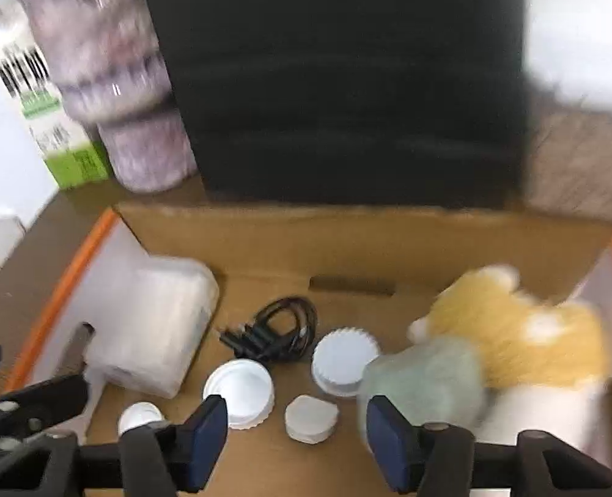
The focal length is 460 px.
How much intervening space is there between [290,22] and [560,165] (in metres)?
0.212

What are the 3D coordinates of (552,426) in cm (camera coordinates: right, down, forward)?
(11.4, 7.9, 17.5)

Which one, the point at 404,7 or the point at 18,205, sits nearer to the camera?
the point at 404,7

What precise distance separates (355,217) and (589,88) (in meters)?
0.176

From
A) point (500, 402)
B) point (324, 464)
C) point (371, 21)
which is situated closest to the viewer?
point (500, 402)

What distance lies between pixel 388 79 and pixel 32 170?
0.624 meters

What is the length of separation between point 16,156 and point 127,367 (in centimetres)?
57.2

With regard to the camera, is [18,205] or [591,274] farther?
[18,205]

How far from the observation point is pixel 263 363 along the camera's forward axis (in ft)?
0.906

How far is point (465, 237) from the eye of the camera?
0.824 ft

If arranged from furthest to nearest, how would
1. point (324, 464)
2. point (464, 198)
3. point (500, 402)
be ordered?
point (464, 198), point (324, 464), point (500, 402)

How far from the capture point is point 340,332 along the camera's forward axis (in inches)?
10.41

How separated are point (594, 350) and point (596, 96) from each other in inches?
6.35

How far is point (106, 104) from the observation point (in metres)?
0.343

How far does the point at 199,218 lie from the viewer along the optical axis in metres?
0.291

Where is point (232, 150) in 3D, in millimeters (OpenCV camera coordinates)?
(-60, -81, 365)

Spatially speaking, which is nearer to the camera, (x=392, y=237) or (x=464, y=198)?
(x=392, y=237)

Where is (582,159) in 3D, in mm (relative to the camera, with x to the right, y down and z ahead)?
(197, -69, 280)

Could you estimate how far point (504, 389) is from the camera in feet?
0.649

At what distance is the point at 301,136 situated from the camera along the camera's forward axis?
1.109 ft

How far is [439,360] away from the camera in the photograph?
19.6 centimetres

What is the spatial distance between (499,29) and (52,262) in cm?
41.7

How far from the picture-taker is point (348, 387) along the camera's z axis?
244 millimetres
